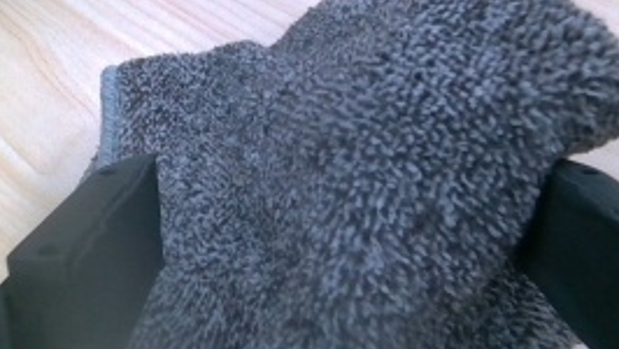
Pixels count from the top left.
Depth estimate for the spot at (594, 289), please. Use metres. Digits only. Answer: 0.079
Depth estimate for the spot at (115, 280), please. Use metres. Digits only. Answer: 0.079
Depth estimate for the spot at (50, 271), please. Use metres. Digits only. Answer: 0.064
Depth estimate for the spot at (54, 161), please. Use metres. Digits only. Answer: 0.180
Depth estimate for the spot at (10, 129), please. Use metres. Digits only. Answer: 0.188
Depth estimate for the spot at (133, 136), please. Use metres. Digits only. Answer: 0.167
